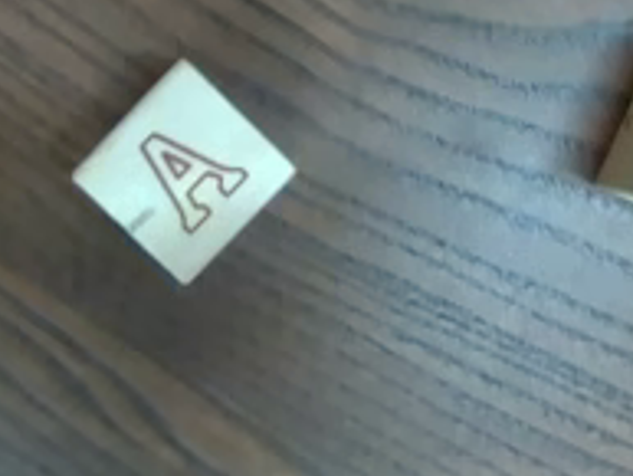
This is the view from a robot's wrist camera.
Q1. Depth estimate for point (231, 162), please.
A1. Roughly 19.6 cm from the viewpoint.

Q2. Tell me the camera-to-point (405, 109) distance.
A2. I'd estimate 22.8 cm.

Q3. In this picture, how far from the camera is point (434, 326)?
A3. Looks like 23.3 cm.

